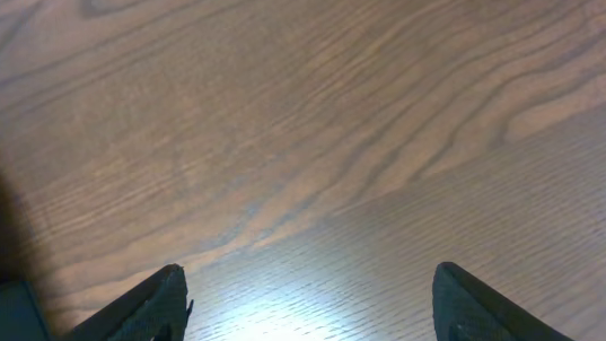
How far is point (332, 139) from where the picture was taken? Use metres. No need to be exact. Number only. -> 0.30
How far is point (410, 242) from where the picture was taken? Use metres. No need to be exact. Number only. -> 0.29
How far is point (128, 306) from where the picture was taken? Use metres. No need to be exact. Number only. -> 0.07
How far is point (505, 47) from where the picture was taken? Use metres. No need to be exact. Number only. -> 0.27
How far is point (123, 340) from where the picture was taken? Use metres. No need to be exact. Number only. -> 0.07
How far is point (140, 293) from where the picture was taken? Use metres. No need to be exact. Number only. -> 0.08
